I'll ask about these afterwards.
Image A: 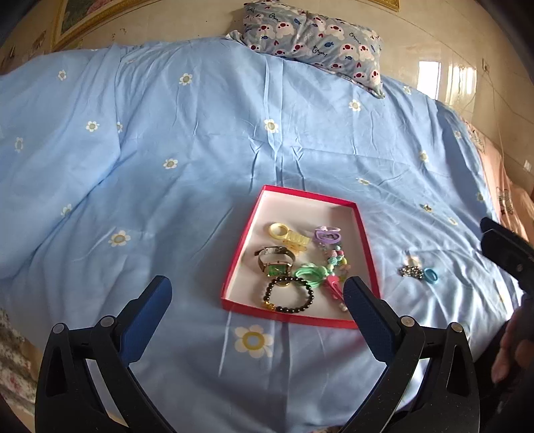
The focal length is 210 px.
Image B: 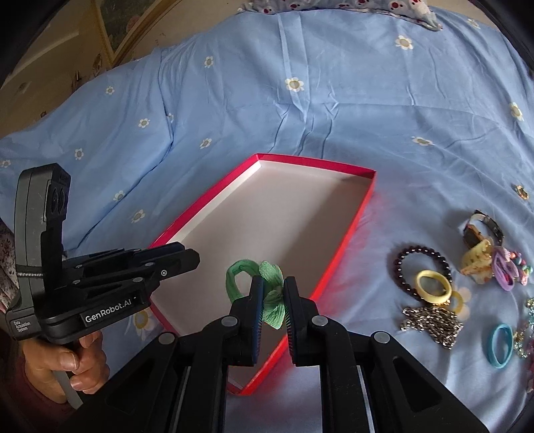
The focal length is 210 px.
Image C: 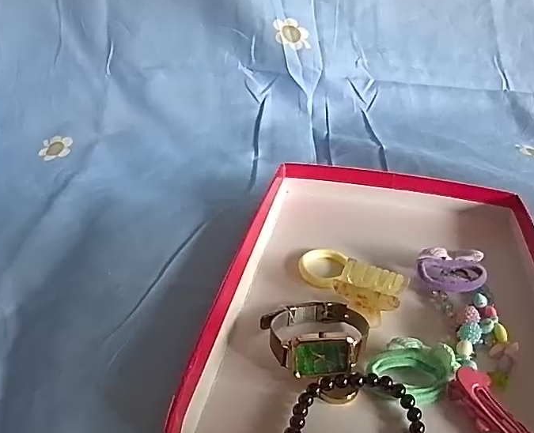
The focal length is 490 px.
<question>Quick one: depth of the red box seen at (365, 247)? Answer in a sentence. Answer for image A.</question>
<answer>Measured from the camera, the red box seen at (365, 247) is 0.322 metres away.</answer>
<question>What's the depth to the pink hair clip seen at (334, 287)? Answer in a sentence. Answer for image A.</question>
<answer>The depth of the pink hair clip seen at (334, 287) is 0.267 metres.</answer>
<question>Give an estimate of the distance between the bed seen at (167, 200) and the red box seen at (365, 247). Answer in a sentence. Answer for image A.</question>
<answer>Measured in 3D, the distance from the bed seen at (167, 200) to the red box seen at (365, 247) is 0.429 metres.</answer>
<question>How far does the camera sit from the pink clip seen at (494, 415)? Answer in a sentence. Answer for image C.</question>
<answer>The z-distance from the camera to the pink clip seen at (494, 415) is 0.209 metres.</answer>
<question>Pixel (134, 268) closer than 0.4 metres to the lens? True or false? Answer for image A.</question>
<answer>true</answer>
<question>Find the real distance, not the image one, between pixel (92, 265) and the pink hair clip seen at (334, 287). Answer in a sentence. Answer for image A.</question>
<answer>As the crow flies, pixel (92, 265) to the pink hair clip seen at (334, 287) is 0.420 metres.</answer>
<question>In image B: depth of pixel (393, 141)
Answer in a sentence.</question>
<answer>Seen from the camera, pixel (393, 141) lies at a depth of 0.305 metres.</answer>
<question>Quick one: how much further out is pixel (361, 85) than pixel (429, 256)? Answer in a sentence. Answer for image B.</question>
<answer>The camera's distance to pixel (361, 85) is greater than its distance to pixel (429, 256) by 0.201 metres.</answer>
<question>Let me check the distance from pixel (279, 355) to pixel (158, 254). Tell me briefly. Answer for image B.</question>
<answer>The distance from pixel (279, 355) to pixel (158, 254) is 0.134 metres.</answer>
